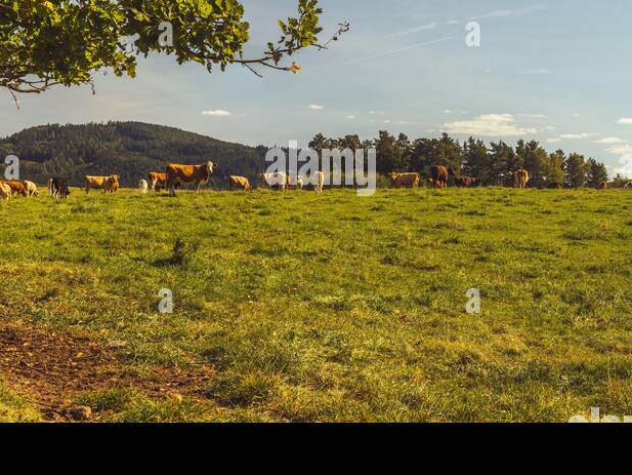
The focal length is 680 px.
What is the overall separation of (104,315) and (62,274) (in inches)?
170

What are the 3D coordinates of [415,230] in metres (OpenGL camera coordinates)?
(4.10, 0.30, -28.07)

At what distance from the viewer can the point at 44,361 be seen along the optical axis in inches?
431

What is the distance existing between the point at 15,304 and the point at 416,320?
879cm

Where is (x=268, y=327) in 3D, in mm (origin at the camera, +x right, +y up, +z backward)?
(-941, -1795, -13649)

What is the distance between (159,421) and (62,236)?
57.7ft

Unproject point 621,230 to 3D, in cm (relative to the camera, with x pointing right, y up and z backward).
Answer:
(1288, 31, -2862)

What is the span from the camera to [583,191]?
143 ft

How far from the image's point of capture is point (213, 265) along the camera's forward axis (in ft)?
66.2

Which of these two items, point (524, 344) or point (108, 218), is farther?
point (108, 218)

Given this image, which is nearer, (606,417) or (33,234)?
(606,417)

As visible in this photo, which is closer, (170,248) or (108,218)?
(170,248)

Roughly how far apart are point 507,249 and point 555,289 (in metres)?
5.69

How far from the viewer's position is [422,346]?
1306 centimetres

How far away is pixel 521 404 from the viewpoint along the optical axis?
9.62m

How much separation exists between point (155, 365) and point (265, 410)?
278cm

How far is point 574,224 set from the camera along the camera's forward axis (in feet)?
98.6

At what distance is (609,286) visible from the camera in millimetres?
19905

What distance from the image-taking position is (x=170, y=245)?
75.7 feet

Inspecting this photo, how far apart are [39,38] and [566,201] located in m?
32.9

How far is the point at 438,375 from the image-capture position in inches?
448
